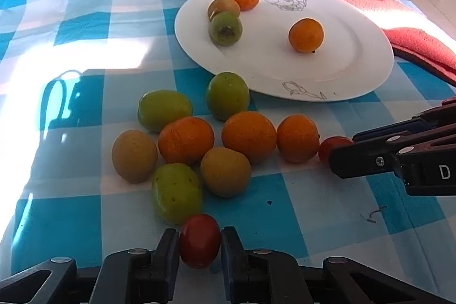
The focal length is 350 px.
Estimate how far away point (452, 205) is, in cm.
20.3
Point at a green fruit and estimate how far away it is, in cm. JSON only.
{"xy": [178, 191], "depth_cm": 18.0}
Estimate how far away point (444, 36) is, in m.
0.30
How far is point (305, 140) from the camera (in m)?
0.21
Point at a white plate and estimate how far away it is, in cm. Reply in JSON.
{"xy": [354, 60], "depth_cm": 28.2}
